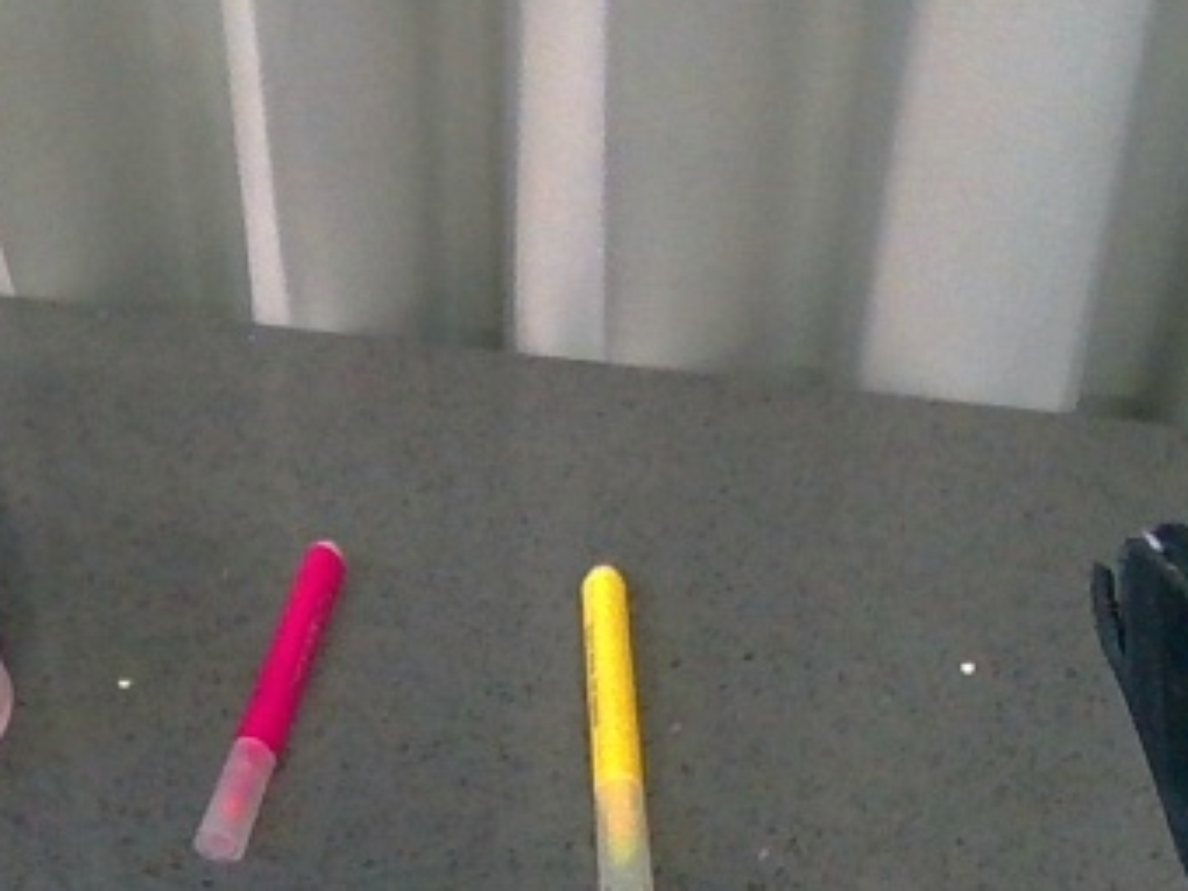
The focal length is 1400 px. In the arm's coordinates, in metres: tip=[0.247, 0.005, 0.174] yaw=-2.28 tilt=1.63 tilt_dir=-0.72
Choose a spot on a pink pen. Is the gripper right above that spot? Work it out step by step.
Pink pen: at (267, 725)
Spot straight below the gripper: below the picture
Gap right in the picture ≈ -0.060 m
Gap up in the picture ≈ 0.262 m
Picture right, in the arm's axes = (cos(yaw), sin(yaw)) = (cos(-2.28), sin(-2.28)) = (-0.651, -0.759)
Picture up, in the arm's axes = (-sin(yaw), cos(yaw)) = (0.759, -0.651)
Move = gap right · picture right + gap up · picture up = -0.060 · (-0.651, -0.759) + 0.262 · (0.759, -0.651) = (0.238, -0.125) m
Target = tip + move = (0.247, 0.005) + (0.238, -0.125) = (0.485, -0.120) m
Length of the move = √(0.238² + (-0.125)²) = 0.269 m
Lined up (within 0.02 m)? 0.269 ≥ 0.02, so no
